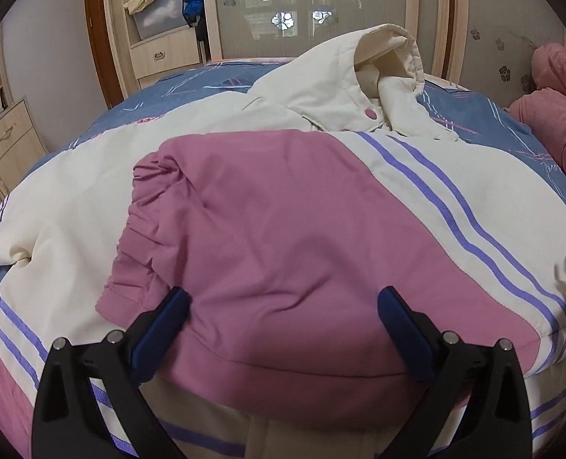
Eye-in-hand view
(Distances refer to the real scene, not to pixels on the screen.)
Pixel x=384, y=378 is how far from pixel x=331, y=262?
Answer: Pixel x=331, y=262 and pixel x=384, y=378 sit about 6.3 centimetres from each other.
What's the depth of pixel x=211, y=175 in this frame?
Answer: Relative to the camera, pixel x=211, y=175 sits at a depth of 11.7 centimetres.
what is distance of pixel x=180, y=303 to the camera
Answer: Pixel x=180, y=303 appears at a camera distance of 9.5 centimetres.
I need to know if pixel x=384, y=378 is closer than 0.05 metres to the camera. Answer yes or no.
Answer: No.
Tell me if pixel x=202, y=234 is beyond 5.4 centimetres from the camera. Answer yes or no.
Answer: Yes.
